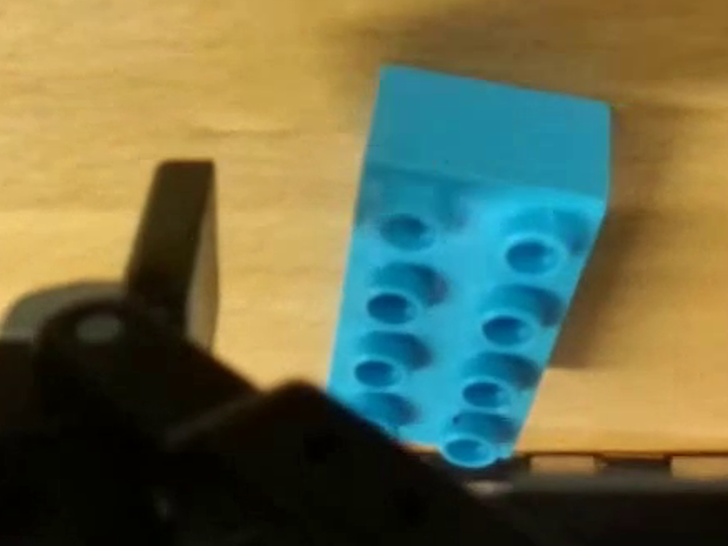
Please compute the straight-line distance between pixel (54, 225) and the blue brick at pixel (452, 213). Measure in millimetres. 84 mm
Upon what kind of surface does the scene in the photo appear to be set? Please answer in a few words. A light wooden surface
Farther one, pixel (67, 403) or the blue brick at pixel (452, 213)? the blue brick at pixel (452, 213)
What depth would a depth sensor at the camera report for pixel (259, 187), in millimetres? 212 mm
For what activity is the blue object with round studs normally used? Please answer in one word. Building
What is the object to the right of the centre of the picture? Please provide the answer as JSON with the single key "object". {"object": "toy building brick"}
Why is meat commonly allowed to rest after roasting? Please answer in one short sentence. Resting helps the meat retain its juices when it is carved.
